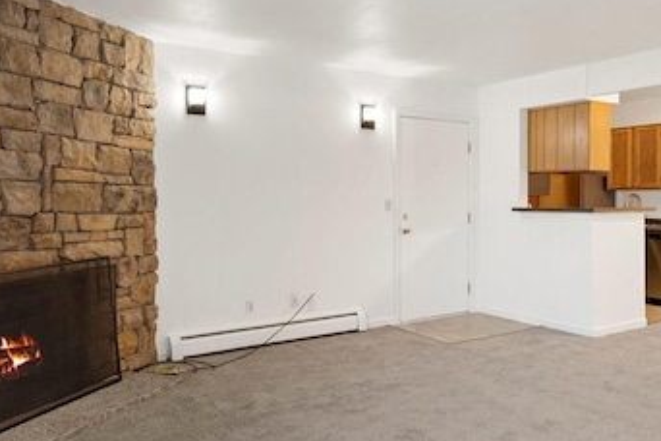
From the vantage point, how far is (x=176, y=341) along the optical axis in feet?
15.2

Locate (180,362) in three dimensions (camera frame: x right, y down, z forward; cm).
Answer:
(-108, 104, 459)

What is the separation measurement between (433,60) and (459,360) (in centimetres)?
248

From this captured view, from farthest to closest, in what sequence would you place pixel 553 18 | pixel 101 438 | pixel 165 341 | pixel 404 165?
pixel 404 165
pixel 165 341
pixel 553 18
pixel 101 438

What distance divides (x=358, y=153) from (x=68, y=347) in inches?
113

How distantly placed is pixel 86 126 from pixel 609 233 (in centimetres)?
430

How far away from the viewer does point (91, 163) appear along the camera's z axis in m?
4.08

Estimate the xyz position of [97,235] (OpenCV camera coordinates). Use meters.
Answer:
(-1.49, 0.09, 4.11)

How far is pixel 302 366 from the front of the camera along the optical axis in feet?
14.6

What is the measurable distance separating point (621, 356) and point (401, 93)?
302 cm

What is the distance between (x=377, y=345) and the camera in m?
5.05

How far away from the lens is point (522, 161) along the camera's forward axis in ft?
19.7

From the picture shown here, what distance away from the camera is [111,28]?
167 inches

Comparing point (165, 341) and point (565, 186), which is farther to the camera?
point (565, 186)

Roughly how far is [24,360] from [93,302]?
2.02 feet

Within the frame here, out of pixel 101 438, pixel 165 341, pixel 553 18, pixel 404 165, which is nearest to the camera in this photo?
pixel 101 438

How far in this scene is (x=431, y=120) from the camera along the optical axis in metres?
6.02

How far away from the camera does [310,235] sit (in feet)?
17.5

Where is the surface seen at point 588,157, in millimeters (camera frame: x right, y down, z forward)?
(2381, -579, 5447)

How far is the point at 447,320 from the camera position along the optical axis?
600cm

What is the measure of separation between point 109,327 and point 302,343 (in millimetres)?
1620

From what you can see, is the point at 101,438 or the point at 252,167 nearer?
the point at 101,438

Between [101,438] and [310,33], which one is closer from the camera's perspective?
[101,438]
